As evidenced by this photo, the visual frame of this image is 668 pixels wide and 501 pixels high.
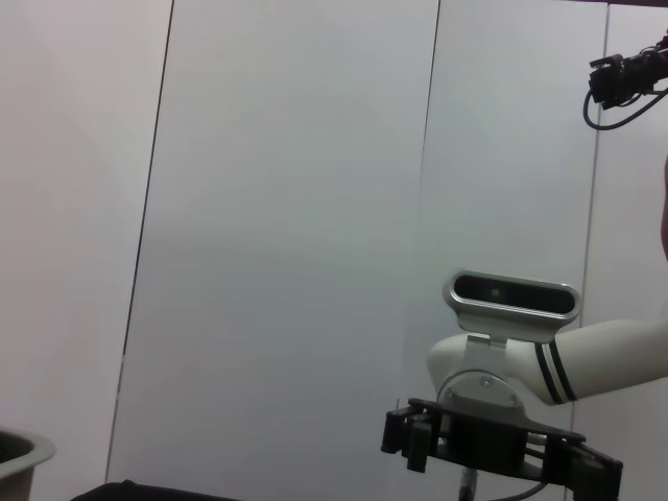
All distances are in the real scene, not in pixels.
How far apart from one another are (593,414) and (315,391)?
73.7 centimetres

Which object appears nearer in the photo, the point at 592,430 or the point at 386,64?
the point at 386,64

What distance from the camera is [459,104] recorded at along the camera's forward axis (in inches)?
59.60

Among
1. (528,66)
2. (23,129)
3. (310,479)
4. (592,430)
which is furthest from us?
(528,66)

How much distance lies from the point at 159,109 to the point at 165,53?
0.277 feet

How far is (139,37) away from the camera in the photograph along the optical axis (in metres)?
0.871

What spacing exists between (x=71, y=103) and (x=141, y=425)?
44.2cm

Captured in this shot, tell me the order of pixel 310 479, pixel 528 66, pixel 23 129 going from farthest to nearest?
pixel 528 66 → pixel 310 479 → pixel 23 129

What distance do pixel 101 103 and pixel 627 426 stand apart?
3.861ft

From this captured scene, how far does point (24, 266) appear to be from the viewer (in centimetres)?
67.8

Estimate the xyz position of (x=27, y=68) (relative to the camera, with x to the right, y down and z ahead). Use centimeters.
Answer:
(-30.5, -19.0, 65.5)

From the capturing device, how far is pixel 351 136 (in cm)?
92.3

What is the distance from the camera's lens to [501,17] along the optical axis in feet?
5.043

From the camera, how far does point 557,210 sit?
4.738 feet

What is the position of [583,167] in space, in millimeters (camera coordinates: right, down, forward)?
(583, -197, 1456)

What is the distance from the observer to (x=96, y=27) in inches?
30.32

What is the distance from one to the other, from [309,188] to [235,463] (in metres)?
0.399

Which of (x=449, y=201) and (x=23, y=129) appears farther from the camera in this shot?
(x=449, y=201)

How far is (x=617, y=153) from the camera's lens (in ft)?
4.736

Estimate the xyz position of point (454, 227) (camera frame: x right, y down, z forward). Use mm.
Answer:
(292, -62, 1460)

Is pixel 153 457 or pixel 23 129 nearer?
pixel 23 129

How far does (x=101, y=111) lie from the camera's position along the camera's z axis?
0.796m

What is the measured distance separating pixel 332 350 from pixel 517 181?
2.572 feet
